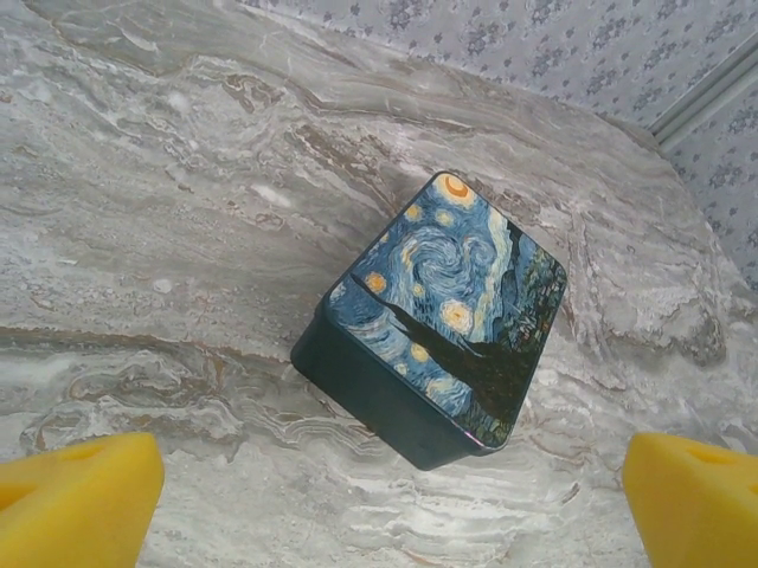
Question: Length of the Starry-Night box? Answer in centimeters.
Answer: 18.2 centimetres

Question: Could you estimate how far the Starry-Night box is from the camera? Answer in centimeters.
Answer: 26.7 centimetres

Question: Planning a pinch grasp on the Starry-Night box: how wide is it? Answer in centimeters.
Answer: 12.8 centimetres

